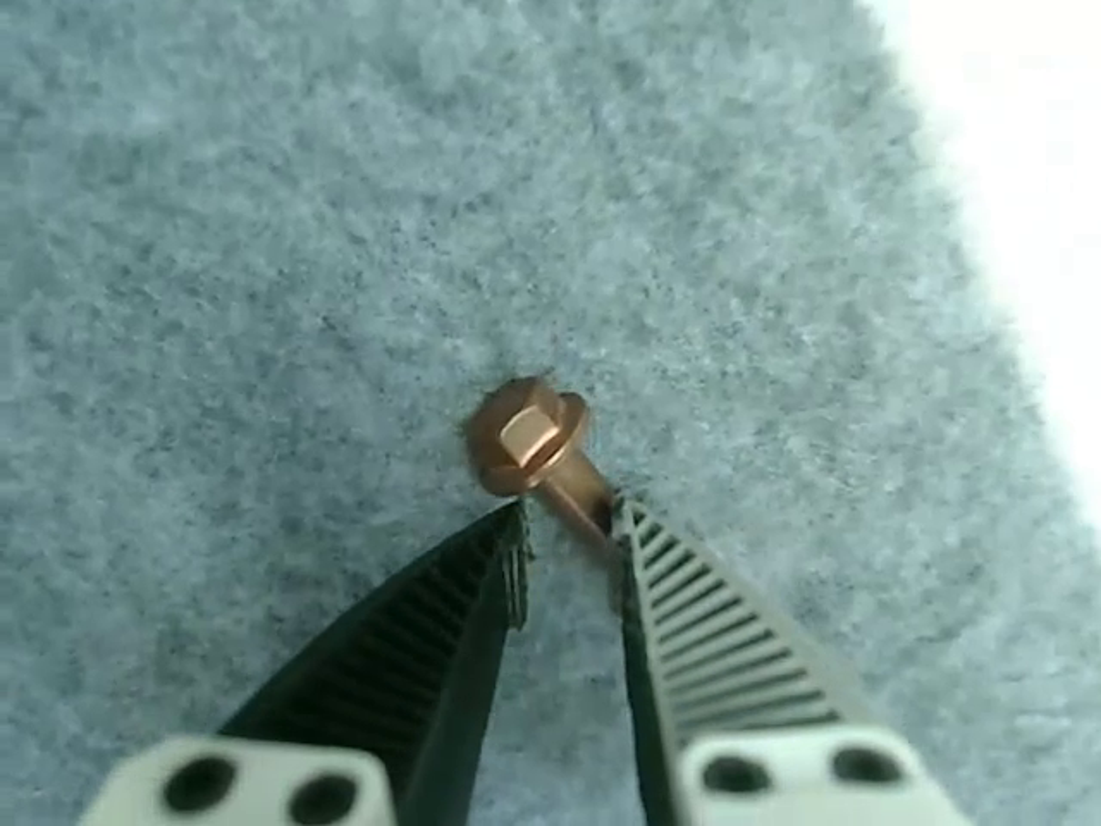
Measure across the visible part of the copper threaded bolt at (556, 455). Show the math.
Real span ~ 2.5 cm
Endpoints: (475, 413), (605, 480)
Span in the image = sqrt((605 - 475)**2 + (480 - 413)**2) = 146 px
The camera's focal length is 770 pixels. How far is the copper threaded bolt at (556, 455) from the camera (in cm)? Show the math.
Depth = focal length * real span / span in the image = 770 * 2.5 / 146 = 13.2 cm
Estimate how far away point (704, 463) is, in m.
0.130
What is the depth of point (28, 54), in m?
0.106
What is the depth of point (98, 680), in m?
0.153
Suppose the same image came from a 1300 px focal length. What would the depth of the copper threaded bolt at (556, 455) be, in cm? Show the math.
Depth = focal length * real span / span in the image = 1300 * 2.5 / 146 = 22.3 cm
